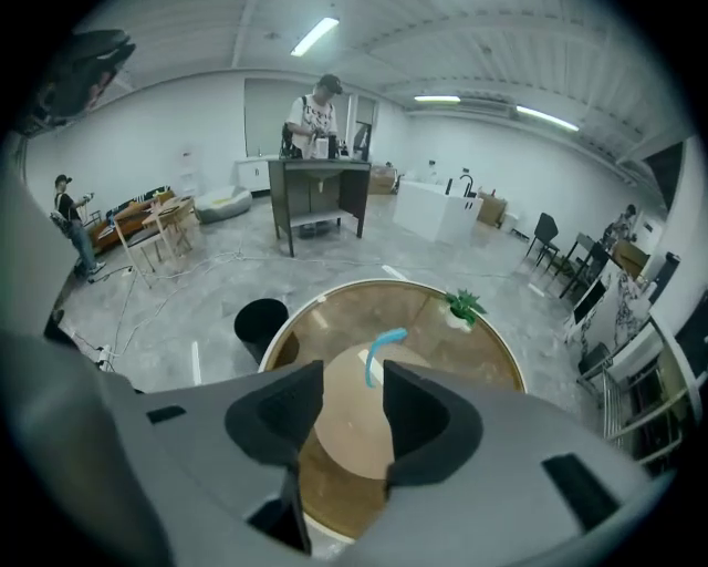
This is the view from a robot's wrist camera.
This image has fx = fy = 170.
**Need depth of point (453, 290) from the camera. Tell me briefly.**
The estimated depth of point (453, 290) from the camera is 1.16 metres.

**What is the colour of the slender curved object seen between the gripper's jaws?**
The slender curved object is light blue.

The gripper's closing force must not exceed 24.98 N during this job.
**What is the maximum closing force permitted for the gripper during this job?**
24.98 N

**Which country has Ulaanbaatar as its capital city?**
Ulaanbaatar is the capital city of Mongolia.

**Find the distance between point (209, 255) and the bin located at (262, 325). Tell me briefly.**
The distance of point (209, 255) from the bin located at (262, 325) is about 1.18 metres.

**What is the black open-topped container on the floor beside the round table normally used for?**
Holding rubbish

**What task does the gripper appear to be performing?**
Handling a slender curved object at a table

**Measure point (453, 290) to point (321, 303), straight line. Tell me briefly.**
The distance from point (453, 290) to point (321, 303) is 1.13 metres.

